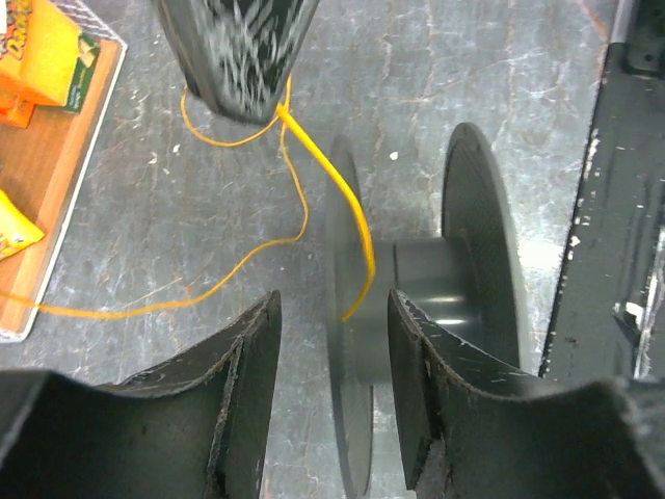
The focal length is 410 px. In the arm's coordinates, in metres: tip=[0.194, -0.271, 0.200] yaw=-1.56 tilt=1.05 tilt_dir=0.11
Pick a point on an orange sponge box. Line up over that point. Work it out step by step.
Orange sponge box: at (47, 54)
Where the gripper would land: (376, 314)
Offset right in the picture: about -0.270 m
Offset up in the picture: about 0.219 m
Picture right, in the arm's axes = (cos(yaw), sin(yaw)) = (cos(-1.56), sin(-1.56)) = (0.011, -1.000)
Picture up, in the arm's axes = (-sin(yaw), cos(yaw)) = (1.000, 0.011)
Move = offset right * picture right + offset up * picture up = -0.270 * (0.011, -1.000) + 0.219 * (1.000, 0.011) = (0.216, 0.272) m
Target = tip + move = (0.194, -0.271) + (0.216, 0.272) = (0.410, 0.001) m
Distance to move = sqrt(0.216^2 + 0.272^2) = 0.347 m
Lined up already (within 0.02 m)? 0.347 >= 0.02, so no
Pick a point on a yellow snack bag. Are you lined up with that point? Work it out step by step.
Yellow snack bag: at (19, 233)
Where the gripper would land: (376, 314)
Offset right in the picture: about -0.314 m
Offset up in the picture: about 0.073 m
Picture right, in the arm's axes = (cos(yaw), sin(yaw)) = (cos(-1.56), sin(-1.56)) = (0.011, -1.000)
Picture up, in the arm's axes = (-sin(yaw), cos(yaw)) = (1.000, 0.011)
Move = offset right * picture right + offset up * picture up = -0.314 * (0.011, -1.000) + 0.073 * (1.000, 0.011) = (0.070, 0.315) m
Target = tip + move = (0.194, -0.271) + (0.070, 0.315) = (0.264, 0.044) m
Distance to move = sqrt(0.070^2 + 0.315^2) = 0.323 m
Lined up (within 0.02 m)? 0.323 >= 0.02, so no
